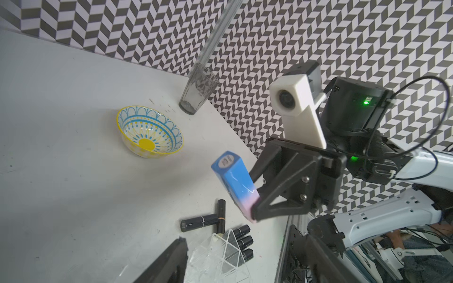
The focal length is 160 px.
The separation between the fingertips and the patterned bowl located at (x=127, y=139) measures 11.0 in.
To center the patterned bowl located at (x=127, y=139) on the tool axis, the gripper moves 7.9 in left and 0.8 in down.
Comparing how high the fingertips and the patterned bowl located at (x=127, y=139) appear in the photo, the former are lower.
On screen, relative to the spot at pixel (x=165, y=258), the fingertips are higher.
